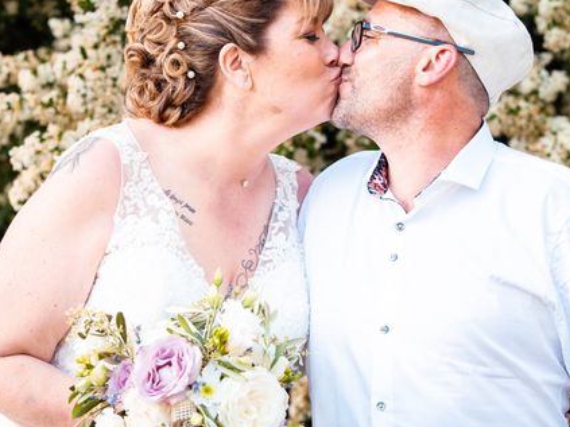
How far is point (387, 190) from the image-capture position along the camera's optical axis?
9.08ft

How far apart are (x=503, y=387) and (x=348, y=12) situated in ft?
5.15

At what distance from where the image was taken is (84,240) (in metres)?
2.69

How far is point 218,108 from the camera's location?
2919 millimetres

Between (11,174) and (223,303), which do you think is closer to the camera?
(223,303)

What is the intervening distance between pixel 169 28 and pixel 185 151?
312mm

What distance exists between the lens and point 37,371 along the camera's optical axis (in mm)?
2608

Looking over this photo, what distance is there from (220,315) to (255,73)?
0.80m

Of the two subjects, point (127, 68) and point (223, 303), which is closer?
point (223, 303)

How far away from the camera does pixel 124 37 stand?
3.82 m

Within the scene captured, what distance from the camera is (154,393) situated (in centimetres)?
214

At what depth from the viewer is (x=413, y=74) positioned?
270 centimetres

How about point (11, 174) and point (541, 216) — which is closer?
point (541, 216)

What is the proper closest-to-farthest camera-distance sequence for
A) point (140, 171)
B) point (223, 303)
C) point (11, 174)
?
point (223, 303) → point (140, 171) → point (11, 174)

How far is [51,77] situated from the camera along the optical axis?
152 inches

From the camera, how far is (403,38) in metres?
2.71

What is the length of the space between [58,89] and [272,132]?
118 centimetres

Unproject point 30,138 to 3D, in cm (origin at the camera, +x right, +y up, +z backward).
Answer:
(-82, 24, -369)

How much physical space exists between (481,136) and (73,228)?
3.19ft

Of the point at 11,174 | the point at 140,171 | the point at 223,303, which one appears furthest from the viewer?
the point at 11,174

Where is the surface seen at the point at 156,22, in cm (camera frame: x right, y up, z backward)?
(-33, 49, -292)

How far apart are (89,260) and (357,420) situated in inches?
28.4

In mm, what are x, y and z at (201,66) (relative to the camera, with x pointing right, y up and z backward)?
(-209, 368, -2886)
